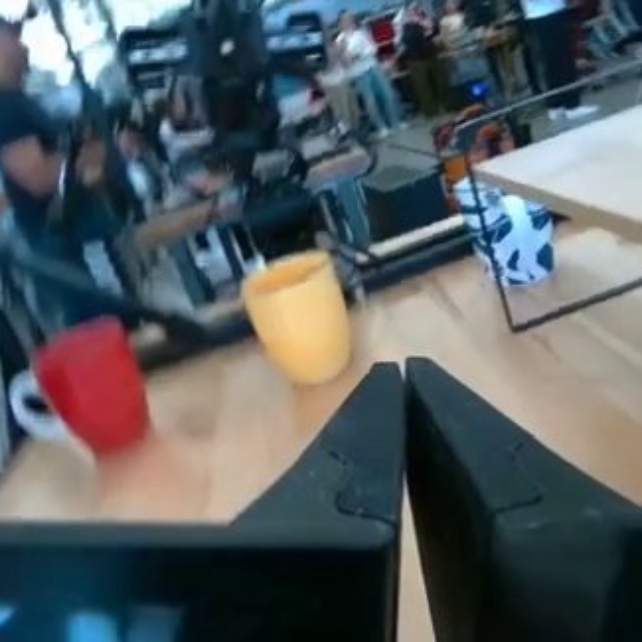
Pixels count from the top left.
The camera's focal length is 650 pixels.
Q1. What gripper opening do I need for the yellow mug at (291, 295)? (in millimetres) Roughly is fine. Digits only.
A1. 83

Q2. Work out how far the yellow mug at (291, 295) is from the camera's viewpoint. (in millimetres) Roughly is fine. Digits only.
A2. 551

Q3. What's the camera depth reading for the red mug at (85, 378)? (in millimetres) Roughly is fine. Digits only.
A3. 565

